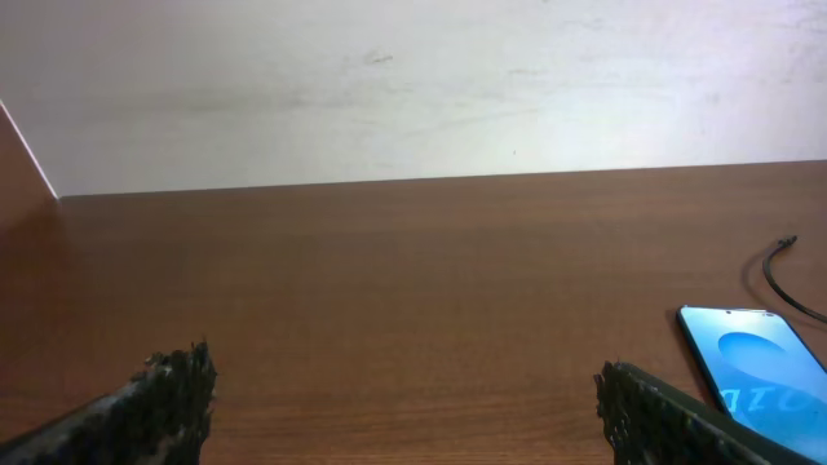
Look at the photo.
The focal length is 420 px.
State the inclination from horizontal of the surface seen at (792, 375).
0°
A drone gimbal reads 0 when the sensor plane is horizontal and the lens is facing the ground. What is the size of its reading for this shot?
59°
